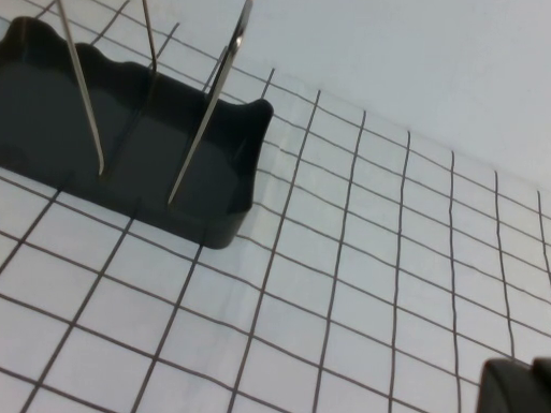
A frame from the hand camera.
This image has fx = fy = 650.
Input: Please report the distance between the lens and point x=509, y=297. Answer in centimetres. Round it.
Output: Point x=509, y=297 sits about 52 cm away.
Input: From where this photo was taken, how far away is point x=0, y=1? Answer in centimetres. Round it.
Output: It's about 53 cm away.
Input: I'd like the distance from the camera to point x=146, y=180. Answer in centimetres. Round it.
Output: 45 cm from the camera.
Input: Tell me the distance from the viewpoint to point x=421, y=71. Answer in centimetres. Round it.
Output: 61 cm from the camera.
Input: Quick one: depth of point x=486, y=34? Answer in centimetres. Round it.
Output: Point x=486, y=34 sits about 57 cm away.
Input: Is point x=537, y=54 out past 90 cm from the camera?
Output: no
